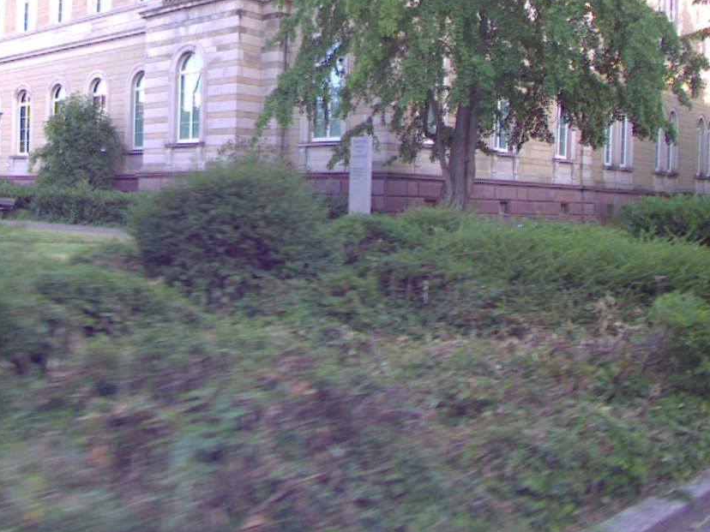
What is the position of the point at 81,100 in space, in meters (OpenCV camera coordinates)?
(-11.63, -6.79, 34.72)

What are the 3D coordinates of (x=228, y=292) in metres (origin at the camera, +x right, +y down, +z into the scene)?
(-1.19, 0.25, 8.01)

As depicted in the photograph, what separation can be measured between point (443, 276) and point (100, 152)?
96.2ft

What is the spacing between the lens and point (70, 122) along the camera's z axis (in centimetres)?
3390

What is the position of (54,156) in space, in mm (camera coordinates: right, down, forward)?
(-12583, -4400, 34156)

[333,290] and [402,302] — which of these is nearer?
[333,290]

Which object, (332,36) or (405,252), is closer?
(405,252)

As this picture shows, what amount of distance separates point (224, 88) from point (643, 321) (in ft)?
81.1

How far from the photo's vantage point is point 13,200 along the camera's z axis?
31.2 meters

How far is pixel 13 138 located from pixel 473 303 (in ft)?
129

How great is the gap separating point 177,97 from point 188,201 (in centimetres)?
2466

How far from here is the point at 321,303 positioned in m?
8.06

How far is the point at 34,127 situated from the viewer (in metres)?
40.7

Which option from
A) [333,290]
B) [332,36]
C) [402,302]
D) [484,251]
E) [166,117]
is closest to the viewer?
[333,290]

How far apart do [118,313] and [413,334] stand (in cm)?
291

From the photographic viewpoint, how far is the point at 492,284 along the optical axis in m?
8.51

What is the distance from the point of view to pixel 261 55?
99.3 feet

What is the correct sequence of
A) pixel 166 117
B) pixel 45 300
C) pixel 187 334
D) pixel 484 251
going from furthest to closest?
pixel 166 117
pixel 484 251
pixel 187 334
pixel 45 300

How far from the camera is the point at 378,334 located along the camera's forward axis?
6.47 metres

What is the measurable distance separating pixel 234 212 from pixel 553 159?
30942 mm

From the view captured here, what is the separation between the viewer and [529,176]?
35.6 metres

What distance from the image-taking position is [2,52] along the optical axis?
1671 inches

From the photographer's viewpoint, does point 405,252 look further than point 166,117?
No
